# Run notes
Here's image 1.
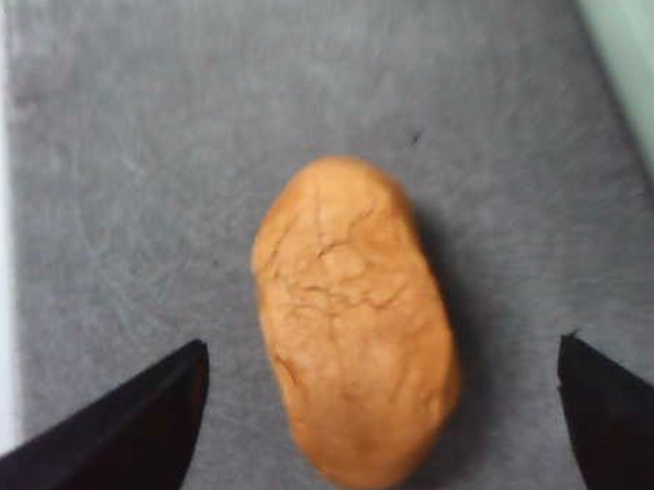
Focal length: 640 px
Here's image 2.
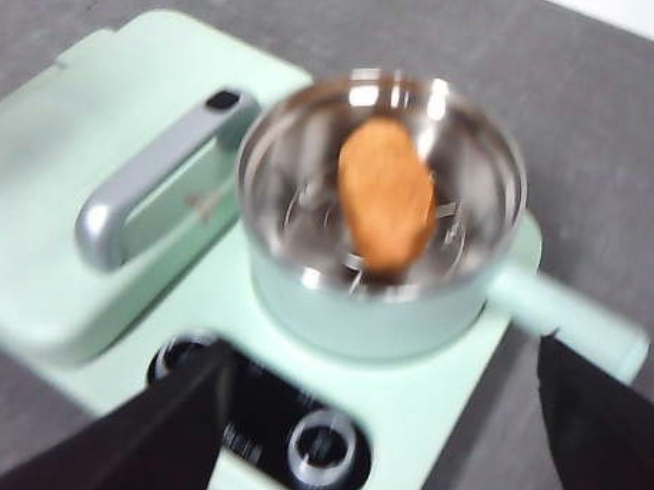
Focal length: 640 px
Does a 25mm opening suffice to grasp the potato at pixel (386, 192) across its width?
No.
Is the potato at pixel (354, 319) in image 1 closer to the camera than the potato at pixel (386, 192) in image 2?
Yes.
